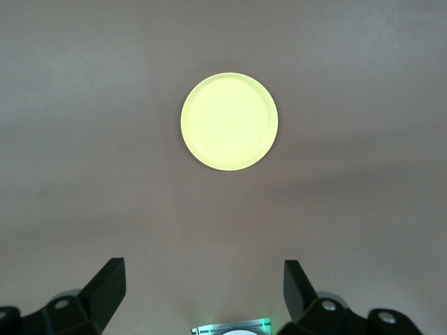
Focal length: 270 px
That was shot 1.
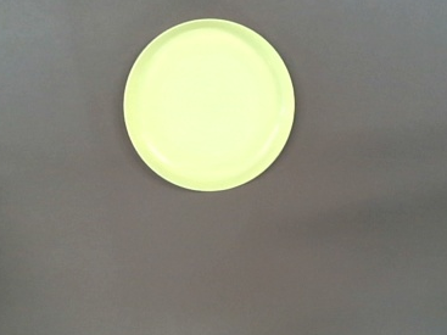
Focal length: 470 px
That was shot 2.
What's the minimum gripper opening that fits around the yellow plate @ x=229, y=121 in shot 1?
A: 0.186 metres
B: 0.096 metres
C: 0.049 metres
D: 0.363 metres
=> A
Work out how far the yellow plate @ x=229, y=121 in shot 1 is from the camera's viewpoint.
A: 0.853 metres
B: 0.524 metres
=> B
